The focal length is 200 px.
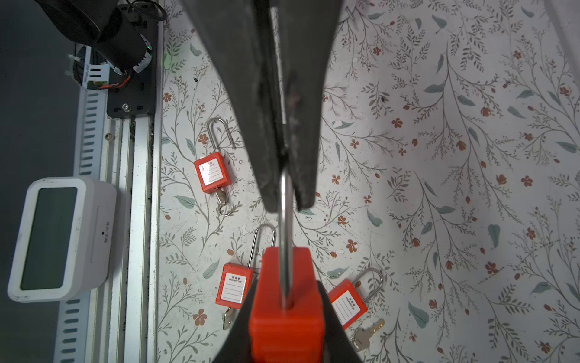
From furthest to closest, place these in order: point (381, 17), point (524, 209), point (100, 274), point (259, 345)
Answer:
point (381, 17)
point (524, 209)
point (100, 274)
point (259, 345)

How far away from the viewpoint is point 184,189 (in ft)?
1.00

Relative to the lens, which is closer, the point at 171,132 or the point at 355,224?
the point at 355,224

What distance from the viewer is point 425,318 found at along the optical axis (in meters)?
0.28

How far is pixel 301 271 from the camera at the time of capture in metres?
0.08

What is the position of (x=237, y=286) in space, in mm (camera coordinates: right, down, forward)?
(-65, 134, 263)

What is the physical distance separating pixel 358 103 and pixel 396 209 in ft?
0.55

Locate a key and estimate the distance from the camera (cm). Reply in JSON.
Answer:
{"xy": [223, 196], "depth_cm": 29.5}

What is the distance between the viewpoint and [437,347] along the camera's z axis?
27.1 cm

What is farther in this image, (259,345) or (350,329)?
(350,329)

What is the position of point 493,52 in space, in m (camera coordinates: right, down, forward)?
(0.362, -0.203, 0.358)

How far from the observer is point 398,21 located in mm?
367

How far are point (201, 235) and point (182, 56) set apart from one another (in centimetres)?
28.4

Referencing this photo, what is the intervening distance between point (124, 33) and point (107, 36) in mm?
23

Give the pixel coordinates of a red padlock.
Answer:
(287, 302)

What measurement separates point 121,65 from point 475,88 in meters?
0.57

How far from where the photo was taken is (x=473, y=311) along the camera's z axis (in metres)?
0.28

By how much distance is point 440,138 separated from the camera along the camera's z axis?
0.33 meters

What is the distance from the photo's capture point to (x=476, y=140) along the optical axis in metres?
0.33
